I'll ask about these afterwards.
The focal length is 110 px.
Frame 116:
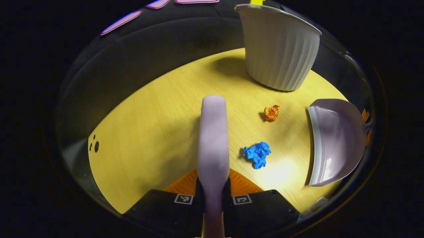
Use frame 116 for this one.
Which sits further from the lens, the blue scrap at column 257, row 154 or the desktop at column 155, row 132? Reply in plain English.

My answer is the desktop.

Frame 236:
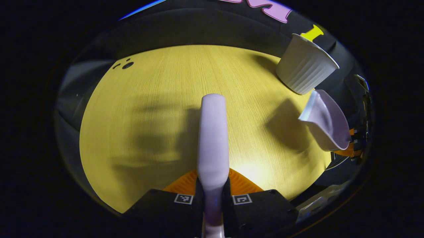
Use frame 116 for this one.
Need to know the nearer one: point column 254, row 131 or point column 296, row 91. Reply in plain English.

I'd say point column 254, row 131.

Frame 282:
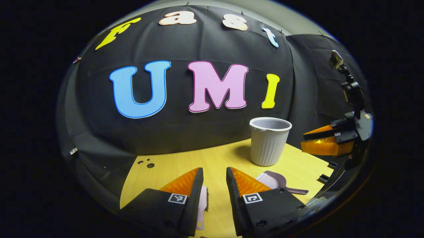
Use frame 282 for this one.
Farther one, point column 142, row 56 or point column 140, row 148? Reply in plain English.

Point column 140, row 148 is further.

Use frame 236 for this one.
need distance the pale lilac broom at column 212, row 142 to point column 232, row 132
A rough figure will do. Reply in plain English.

That's roughly 7 cm.

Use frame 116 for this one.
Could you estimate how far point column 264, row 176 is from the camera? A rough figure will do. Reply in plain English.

Somewhere near 14 cm.

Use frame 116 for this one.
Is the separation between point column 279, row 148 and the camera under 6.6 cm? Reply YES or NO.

NO

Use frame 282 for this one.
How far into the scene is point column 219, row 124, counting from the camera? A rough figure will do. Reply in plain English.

I'd estimate 59 cm.

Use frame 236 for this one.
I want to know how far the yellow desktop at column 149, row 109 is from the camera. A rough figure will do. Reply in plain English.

The depth is 17 cm.

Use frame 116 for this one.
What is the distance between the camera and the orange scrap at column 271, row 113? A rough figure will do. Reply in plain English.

Approximately 18 cm.

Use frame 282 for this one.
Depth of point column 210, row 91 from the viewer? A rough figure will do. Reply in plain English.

I'd estimate 49 cm.

